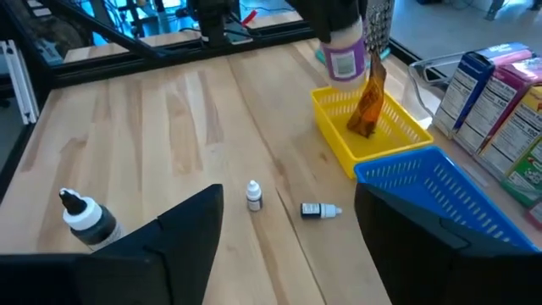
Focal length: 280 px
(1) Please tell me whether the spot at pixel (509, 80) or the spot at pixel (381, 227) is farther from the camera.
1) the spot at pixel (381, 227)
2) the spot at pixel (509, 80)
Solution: 2) the spot at pixel (509, 80)
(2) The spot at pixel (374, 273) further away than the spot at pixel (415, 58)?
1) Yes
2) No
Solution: 2) No
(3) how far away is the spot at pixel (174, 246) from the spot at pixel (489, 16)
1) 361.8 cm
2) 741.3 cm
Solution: 1) 361.8 cm
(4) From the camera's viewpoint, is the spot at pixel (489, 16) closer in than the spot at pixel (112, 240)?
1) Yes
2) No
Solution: 2) No
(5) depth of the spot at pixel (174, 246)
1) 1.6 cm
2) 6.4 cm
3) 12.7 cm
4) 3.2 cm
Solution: 2) 6.4 cm
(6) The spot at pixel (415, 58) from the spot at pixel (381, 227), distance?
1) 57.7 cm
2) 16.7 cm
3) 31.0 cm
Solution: 1) 57.7 cm
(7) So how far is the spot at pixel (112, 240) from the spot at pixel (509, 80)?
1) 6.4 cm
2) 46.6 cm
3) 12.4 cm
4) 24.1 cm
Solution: 2) 46.6 cm
